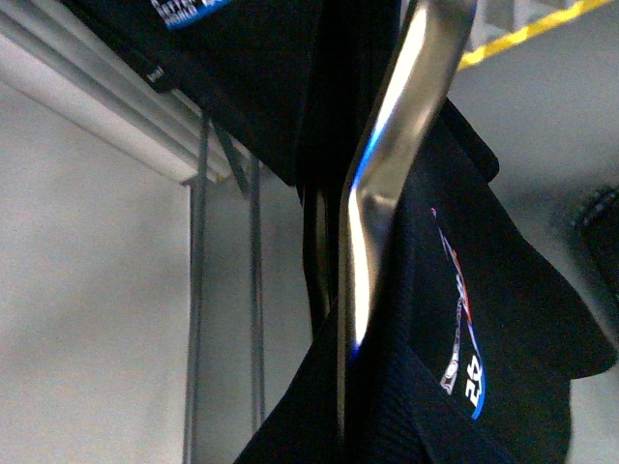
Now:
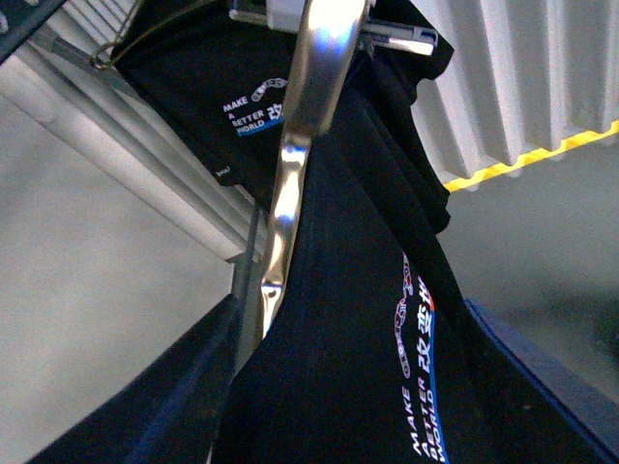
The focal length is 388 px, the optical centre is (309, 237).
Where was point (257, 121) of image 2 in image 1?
[188, 8]
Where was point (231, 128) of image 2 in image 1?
[157, 18]
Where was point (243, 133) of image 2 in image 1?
[173, 25]
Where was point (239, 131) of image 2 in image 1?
[168, 23]
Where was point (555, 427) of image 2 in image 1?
on the gripper
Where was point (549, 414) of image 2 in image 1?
on the gripper
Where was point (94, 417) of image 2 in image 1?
on the gripper
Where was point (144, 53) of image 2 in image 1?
out of view
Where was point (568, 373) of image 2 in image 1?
on the gripper
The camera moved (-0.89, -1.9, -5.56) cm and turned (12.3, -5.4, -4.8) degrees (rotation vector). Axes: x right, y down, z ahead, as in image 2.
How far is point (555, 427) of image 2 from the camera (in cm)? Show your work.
Match in image 1: it moves with the camera, so can't triangulate
Depth by eye ≈ 6.6 cm
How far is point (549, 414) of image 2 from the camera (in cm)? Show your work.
Match in image 1: it moves with the camera, so can't triangulate
Depth by eye ≈ 6.7 cm
